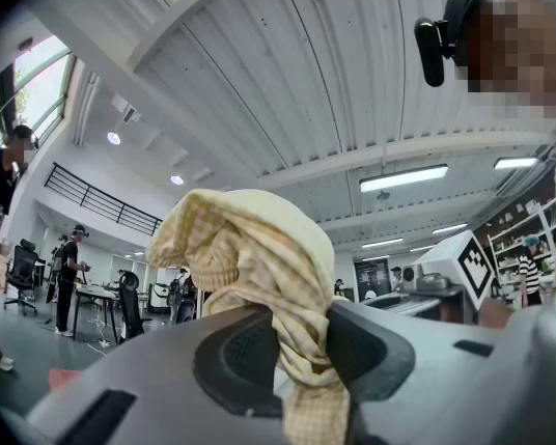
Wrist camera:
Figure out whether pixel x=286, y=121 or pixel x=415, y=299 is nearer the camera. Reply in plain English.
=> Pixel x=415, y=299 is nearer.
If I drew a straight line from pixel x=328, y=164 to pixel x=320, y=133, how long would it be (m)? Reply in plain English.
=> roughly 0.4 m
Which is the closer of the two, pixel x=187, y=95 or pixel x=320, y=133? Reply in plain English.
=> It's pixel x=187, y=95.
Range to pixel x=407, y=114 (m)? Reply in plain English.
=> I'd say 1.1 m.
